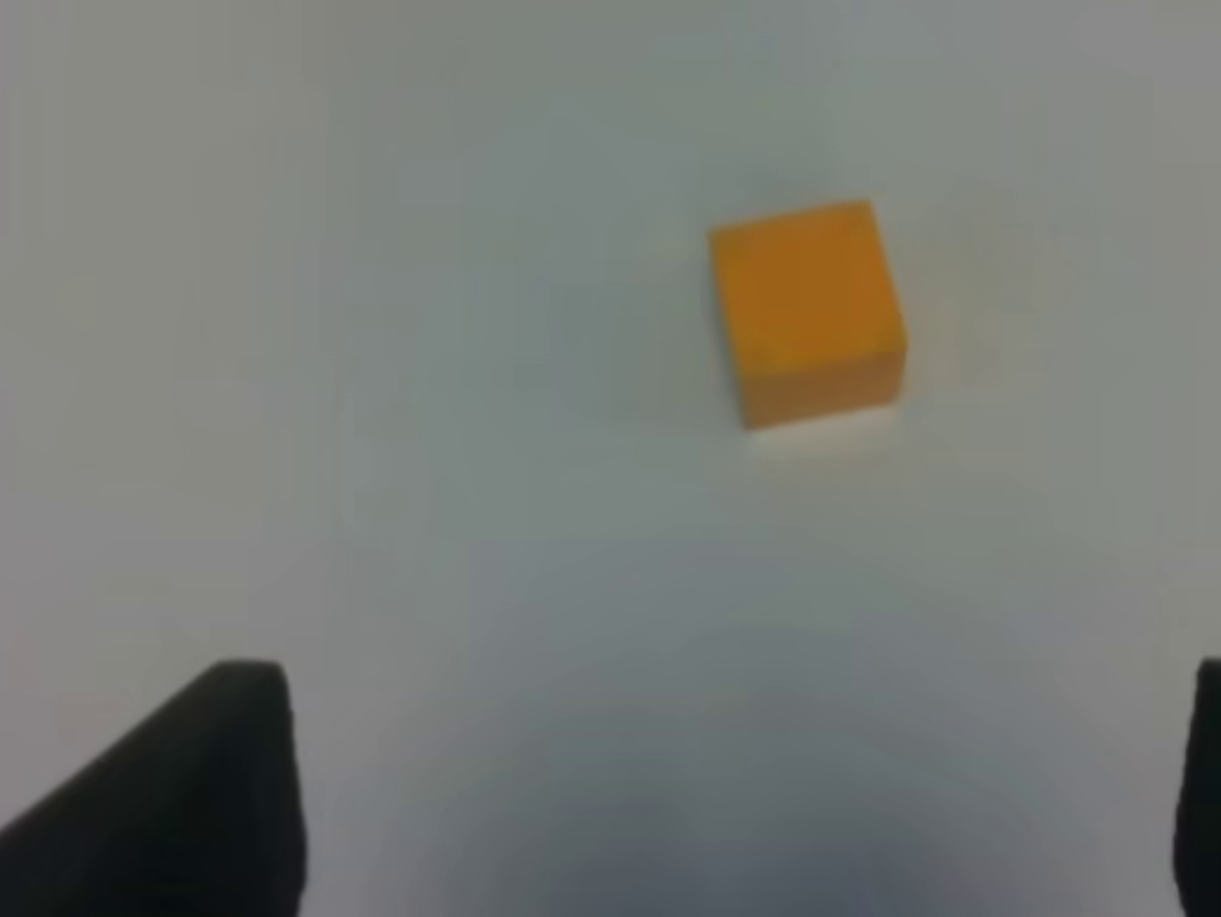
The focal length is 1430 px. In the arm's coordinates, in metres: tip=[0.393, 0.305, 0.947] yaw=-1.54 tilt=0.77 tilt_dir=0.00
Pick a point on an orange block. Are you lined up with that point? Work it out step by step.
Orange block: at (812, 317)
Where the gripper would land, going straight down: (702, 832)
Gap right in the image ~ 0.023 m
Gap up in the image ~ 0.102 m
Image right, in the arm's axes = (cos(yaw), sin(yaw)) = (cos(-1.54), sin(-1.54)) = (0.031, -1.000)
Image up, in the arm's axes = (-sin(yaw), cos(yaw)) = (1.000, 0.031)
Move = gap right * image right + gap up * image up = 0.023 * (0.031, -1.000) + 0.102 * (1.000, 0.031) = (0.103, -0.020) m
Target = tip + move = (0.393, 0.305) + (0.103, -0.020) = (0.496, 0.285) m
Distance to move = sqrt(0.103**2 + (-0.020)**2) = 0.105 m
Lined up (within 0.02 m)? 0.105 >= 0.02, so no
